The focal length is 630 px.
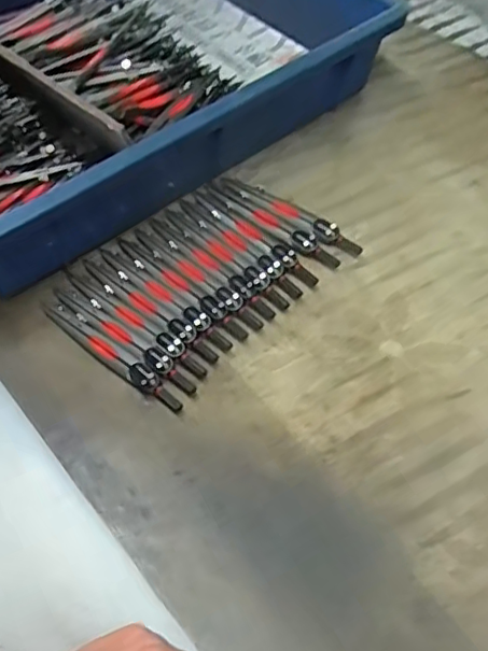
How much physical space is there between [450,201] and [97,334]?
31.0 centimetres

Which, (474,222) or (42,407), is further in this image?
(474,222)

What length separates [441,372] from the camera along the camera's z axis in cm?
43.9

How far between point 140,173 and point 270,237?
0.362ft

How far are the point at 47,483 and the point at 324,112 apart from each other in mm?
414

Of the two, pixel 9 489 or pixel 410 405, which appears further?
pixel 410 405

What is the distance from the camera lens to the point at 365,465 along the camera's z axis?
391 mm

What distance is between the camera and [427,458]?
1.304ft

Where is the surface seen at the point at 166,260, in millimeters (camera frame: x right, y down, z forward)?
(-59, -47, 472)

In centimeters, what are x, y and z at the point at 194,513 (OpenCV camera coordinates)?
(-2.9, 11.2, 36.0)

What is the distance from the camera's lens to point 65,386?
1.317ft

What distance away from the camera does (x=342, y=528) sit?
1.188 feet

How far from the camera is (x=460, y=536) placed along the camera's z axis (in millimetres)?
368

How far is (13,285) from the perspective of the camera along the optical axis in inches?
17.33

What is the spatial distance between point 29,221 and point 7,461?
0.15 meters

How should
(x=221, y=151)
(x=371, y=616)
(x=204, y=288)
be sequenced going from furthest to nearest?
(x=221, y=151), (x=204, y=288), (x=371, y=616)

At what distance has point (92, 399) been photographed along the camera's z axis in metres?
0.40

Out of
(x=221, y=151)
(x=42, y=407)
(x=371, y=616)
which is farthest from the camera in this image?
(x=221, y=151)

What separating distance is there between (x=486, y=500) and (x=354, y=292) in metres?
0.17

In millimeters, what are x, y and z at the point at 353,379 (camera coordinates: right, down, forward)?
(72, 38, 428)

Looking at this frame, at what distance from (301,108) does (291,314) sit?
0.651ft

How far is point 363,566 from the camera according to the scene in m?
0.35

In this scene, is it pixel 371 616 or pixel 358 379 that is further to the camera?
pixel 358 379
